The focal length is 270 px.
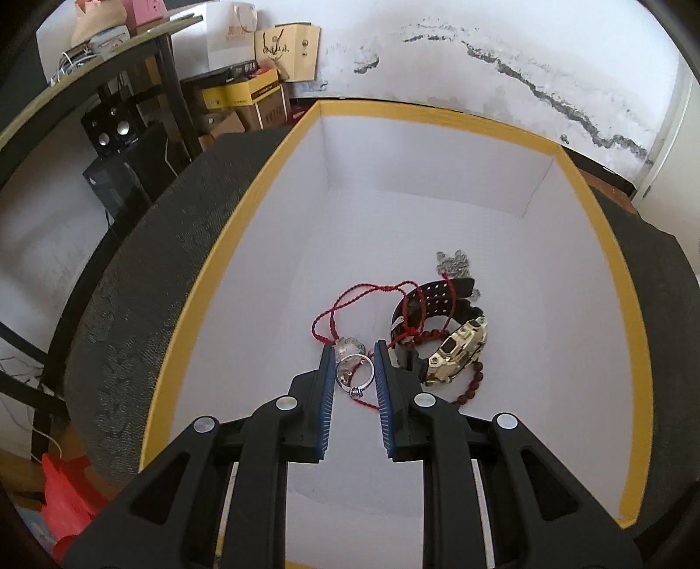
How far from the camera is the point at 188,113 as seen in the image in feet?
1.93

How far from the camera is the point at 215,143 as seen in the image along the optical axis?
392 mm

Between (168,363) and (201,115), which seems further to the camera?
(201,115)

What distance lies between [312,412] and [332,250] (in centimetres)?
18.3

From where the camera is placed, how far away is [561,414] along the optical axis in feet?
0.46

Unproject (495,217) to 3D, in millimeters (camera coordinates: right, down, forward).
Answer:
(161, -73, 262)

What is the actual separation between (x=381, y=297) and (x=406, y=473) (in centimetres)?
13.9

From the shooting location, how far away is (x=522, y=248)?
0.24 metres

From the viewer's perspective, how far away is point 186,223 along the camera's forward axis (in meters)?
0.28

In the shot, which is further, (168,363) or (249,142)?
(249,142)

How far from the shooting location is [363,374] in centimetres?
18.7

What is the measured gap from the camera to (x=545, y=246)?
0.21 meters

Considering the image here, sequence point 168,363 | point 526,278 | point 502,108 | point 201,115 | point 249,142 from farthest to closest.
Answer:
point 502,108, point 201,115, point 249,142, point 526,278, point 168,363

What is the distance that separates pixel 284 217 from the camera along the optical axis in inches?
7.43

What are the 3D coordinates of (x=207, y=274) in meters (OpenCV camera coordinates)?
(-0.066, -0.004, 0.111)

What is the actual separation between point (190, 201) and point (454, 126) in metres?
0.33

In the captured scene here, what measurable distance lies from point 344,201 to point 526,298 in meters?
0.21
